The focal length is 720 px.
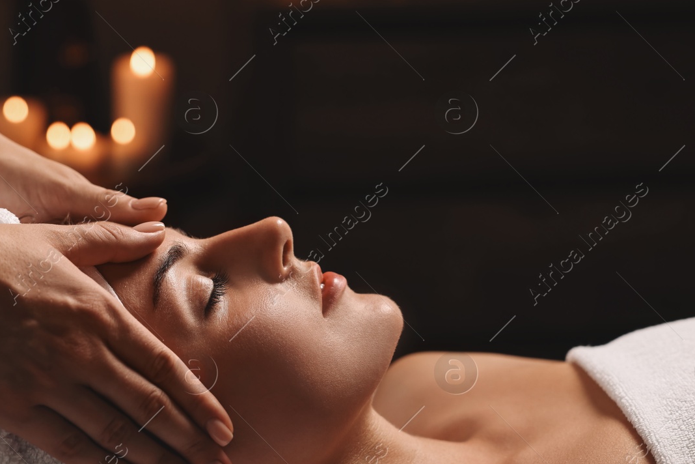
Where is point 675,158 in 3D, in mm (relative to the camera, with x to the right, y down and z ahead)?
(942, -212, 2103)

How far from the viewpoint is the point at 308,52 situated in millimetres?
2060

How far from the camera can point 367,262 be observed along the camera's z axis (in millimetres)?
2132

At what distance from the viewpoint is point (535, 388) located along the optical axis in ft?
3.76

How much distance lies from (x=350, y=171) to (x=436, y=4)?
0.53 metres

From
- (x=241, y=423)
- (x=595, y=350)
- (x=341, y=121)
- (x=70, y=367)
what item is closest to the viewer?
(x=70, y=367)

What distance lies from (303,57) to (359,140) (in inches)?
11.1

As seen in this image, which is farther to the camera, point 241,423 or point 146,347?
point 241,423

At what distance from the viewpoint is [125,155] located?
2069 millimetres

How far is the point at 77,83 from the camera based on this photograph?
85.7 inches

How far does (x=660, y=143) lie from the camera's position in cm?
210

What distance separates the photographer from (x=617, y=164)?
83.0 inches

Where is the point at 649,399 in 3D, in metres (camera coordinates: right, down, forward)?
(0.40, 0.22, 0.97)

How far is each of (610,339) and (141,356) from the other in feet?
5.84

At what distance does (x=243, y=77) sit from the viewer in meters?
2.21

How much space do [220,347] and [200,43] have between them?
1.62 meters

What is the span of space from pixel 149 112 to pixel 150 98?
4 cm

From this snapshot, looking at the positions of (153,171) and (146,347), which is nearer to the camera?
(146,347)

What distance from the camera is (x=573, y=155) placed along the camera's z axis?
210 cm

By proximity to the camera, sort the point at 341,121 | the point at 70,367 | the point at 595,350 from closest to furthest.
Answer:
the point at 70,367, the point at 595,350, the point at 341,121

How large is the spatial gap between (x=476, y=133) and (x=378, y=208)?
0.36 meters

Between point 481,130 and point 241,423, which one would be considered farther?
point 481,130

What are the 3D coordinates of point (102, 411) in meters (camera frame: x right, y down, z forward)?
(-0.24, 0.17, 0.69)
